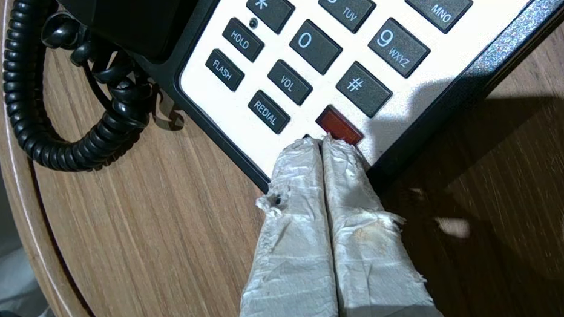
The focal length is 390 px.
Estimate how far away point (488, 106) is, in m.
0.140
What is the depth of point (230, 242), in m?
0.196
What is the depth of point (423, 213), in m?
0.156
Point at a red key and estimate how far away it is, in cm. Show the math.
Pixel: (339, 124)
Edges: (322, 112), (357, 143)
Apparent size = sqrt((357 - 322)^2 + (143 - 112)^2) = 47 px
Real size ≈ 1.5 cm
Distance = focal length * real size / apparent size = 390 * 1.5 / 47 = 12.4 cm
